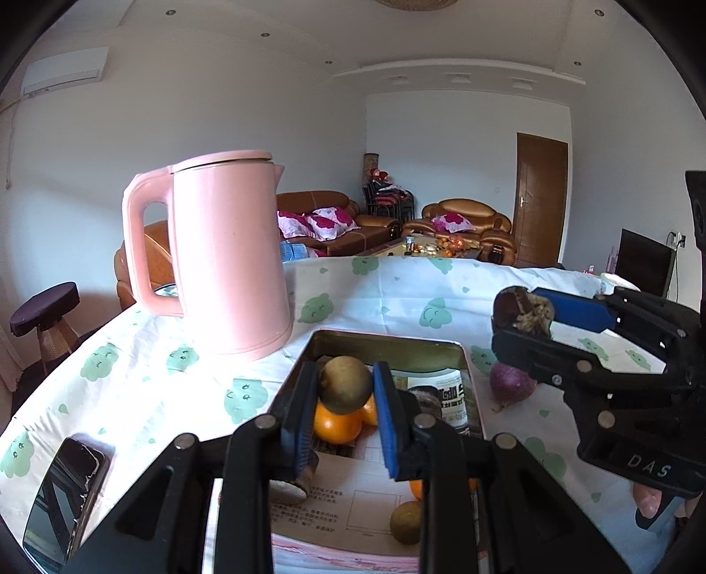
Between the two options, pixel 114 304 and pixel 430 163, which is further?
pixel 430 163

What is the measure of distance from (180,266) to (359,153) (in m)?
4.631

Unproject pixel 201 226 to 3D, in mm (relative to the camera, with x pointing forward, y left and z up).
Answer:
(228, 139, 73)

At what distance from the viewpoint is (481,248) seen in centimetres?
222.7

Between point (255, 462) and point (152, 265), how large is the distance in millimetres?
1342

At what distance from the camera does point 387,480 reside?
16.0 centimetres

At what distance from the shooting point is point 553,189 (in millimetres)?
2962

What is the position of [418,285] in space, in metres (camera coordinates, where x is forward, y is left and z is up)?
(0.417, -0.116, 0.026)

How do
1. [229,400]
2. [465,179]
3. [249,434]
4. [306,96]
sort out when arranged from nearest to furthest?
1. [249,434]
2. [229,400]
3. [306,96]
4. [465,179]

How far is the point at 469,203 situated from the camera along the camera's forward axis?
3.454 m

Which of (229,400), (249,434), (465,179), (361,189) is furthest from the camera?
(361,189)

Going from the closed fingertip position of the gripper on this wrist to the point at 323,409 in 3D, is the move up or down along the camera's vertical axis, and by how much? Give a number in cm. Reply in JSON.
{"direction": "down", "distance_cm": 4.4}

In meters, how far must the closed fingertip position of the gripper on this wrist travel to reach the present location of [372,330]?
0.222

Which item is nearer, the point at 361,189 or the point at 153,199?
the point at 153,199

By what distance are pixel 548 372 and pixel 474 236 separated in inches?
133.55

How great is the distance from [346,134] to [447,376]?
173.42 inches

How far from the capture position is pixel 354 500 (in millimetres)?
145

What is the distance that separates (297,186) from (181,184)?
3258mm

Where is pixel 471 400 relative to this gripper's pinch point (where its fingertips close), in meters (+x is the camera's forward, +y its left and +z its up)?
(0.053, -0.098, -0.041)

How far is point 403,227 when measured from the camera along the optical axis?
344.6 centimetres

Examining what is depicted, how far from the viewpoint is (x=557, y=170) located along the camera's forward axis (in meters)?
2.800

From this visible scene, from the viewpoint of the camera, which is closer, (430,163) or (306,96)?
(306,96)

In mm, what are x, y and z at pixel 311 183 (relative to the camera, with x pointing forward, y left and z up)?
(3338, 458, 1579)

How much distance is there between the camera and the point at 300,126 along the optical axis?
290.2cm

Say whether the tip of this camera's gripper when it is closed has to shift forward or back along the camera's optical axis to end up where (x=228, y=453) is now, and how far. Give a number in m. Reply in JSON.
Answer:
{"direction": "back", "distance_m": 0.069}

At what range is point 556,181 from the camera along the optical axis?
288.7 cm

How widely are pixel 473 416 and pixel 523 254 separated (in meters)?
4.421
